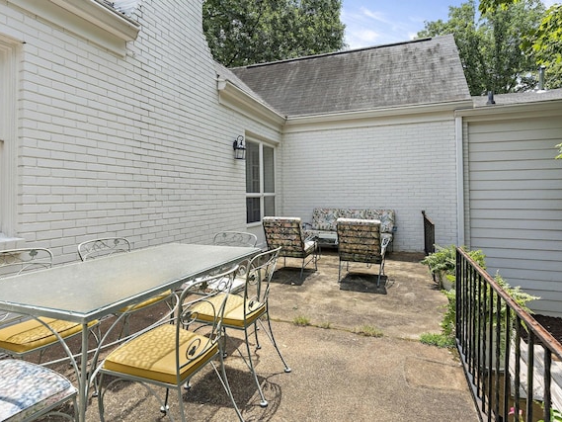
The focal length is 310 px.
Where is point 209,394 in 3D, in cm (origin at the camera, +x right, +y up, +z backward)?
(-46, -120, -205)

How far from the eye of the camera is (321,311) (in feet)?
11.4

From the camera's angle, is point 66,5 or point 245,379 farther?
point 66,5

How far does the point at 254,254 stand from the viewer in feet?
9.64

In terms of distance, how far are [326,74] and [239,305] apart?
8691 millimetres

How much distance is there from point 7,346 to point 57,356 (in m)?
0.86

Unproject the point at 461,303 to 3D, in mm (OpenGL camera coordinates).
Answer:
(1471, -755, -2493)

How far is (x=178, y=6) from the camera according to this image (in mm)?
4547

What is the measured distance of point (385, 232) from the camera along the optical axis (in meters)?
6.72

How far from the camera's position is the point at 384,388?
6.77 feet

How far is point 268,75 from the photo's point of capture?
10461 mm

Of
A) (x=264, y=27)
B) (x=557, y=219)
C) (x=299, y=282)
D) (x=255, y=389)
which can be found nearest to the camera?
(x=255, y=389)

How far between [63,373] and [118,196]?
6.12 feet

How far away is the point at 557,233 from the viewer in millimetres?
5680

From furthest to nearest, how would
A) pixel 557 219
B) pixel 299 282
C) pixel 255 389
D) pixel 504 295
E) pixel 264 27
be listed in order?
pixel 264 27, pixel 557 219, pixel 299 282, pixel 255 389, pixel 504 295

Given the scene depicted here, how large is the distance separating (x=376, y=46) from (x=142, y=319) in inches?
380

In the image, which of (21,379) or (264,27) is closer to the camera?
(21,379)

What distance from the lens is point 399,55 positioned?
8.79 metres

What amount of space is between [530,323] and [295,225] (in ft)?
12.3

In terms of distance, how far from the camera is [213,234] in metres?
5.31

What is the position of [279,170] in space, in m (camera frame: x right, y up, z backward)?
(-0.05, 1.06, -8.14)

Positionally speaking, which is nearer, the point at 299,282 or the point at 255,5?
the point at 299,282

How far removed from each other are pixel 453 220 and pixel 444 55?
459 cm
